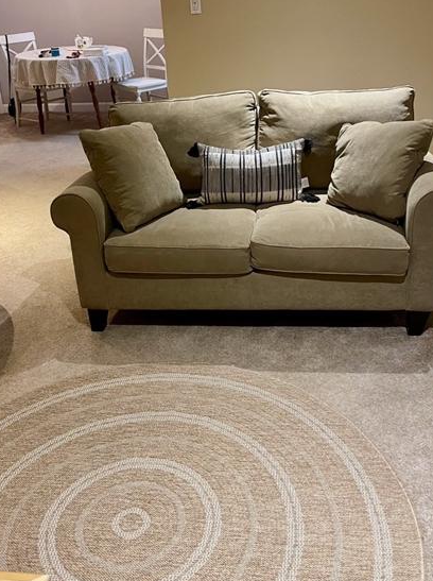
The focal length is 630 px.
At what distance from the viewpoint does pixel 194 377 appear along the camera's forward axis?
2364 millimetres

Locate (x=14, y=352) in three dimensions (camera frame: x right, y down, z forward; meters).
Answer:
(-0.83, 0.25, 2.59)

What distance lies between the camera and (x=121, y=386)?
7.66 feet

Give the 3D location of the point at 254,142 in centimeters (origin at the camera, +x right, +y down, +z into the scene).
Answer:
(17, -68, 288)

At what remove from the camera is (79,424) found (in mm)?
2155

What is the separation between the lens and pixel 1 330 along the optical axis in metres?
2.76

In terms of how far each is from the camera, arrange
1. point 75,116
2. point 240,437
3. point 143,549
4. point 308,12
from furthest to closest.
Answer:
point 75,116 > point 308,12 > point 240,437 > point 143,549

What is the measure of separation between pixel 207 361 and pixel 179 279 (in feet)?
1.14

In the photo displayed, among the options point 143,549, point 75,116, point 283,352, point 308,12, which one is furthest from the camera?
point 75,116

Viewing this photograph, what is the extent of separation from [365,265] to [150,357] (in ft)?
2.99

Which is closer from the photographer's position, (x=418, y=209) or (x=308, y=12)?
(x=418, y=209)

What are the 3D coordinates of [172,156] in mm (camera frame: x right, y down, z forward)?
(-203, -618, 2865)

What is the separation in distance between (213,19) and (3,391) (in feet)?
8.50

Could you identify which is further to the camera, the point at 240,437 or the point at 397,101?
the point at 397,101

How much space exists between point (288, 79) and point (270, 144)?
130cm

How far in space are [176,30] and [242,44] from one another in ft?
1.38

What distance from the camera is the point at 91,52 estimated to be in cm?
570

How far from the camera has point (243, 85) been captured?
12.9 feet

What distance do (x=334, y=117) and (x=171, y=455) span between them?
64.7 inches

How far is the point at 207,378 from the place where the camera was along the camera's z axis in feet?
7.72

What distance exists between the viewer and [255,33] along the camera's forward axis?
3777mm

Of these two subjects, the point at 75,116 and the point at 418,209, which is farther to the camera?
the point at 75,116

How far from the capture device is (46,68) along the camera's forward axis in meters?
5.35
